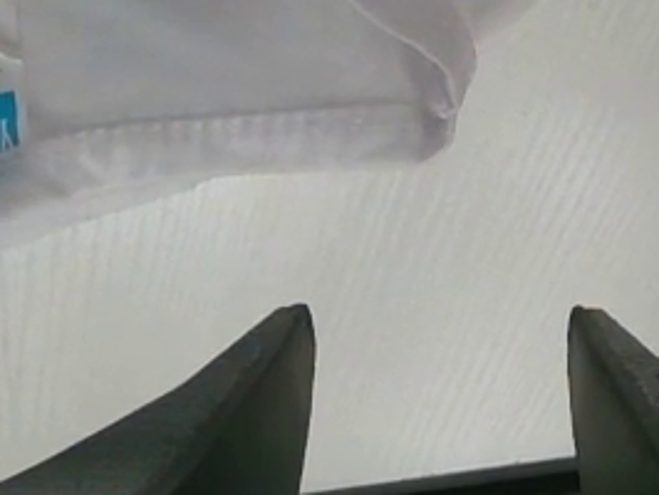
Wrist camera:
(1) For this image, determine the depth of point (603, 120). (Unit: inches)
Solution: 9.8
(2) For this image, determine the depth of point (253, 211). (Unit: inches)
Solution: 9.6
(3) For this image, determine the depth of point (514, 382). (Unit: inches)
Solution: 13.3
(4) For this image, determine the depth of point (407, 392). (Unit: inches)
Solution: 12.7
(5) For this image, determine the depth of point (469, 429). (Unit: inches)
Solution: 13.9
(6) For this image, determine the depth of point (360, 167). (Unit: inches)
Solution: 7.3
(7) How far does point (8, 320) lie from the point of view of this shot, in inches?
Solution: 9.9
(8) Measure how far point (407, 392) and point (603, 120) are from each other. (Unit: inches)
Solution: 4.7
